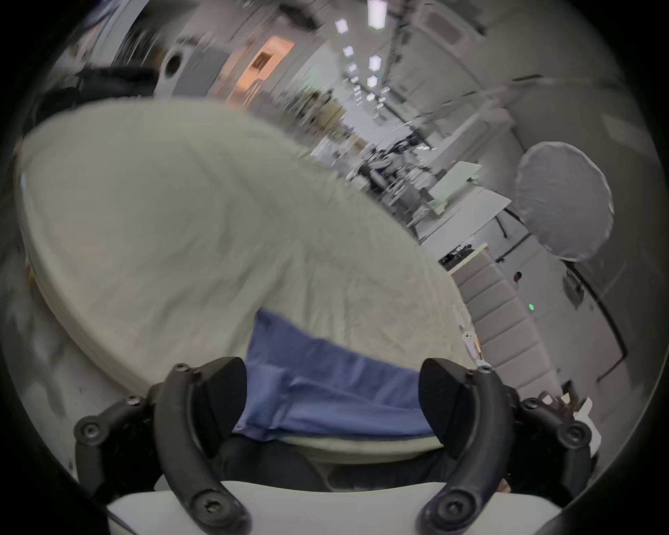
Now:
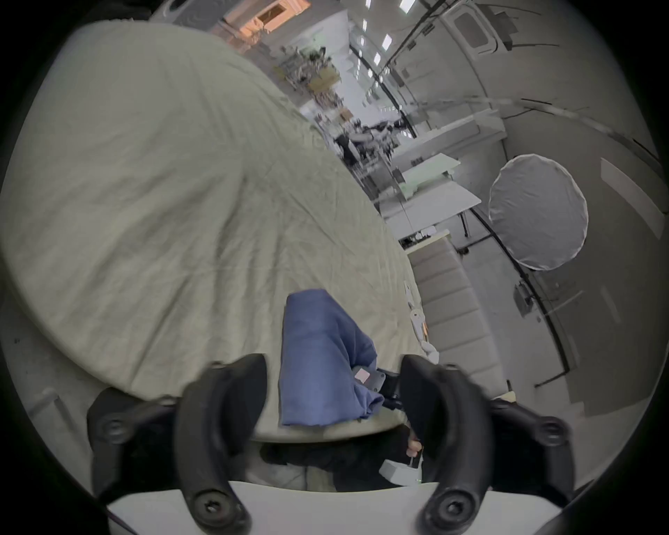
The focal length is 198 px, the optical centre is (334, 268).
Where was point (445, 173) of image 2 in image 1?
[470, 180]
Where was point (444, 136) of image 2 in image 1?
[458, 142]
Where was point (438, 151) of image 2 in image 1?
[457, 159]
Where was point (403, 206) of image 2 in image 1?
[437, 223]
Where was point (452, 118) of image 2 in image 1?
[461, 122]
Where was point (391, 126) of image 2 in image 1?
[406, 145]
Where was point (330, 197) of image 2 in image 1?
[369, 247]
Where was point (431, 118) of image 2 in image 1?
[440, 127]
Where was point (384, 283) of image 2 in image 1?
[431, 313]
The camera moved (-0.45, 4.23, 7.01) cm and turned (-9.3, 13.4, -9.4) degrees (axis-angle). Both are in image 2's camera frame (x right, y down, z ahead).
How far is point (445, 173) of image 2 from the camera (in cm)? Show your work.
In image 1: (470, 180)
Lens distortion: too large to triangulate
Estimated depth ≈ 369.4 cm
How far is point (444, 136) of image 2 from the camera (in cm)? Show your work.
In image 1: (458, 142)
Lens distortion: too large to triangulate
Estimated depth ≈ 450.8 cm
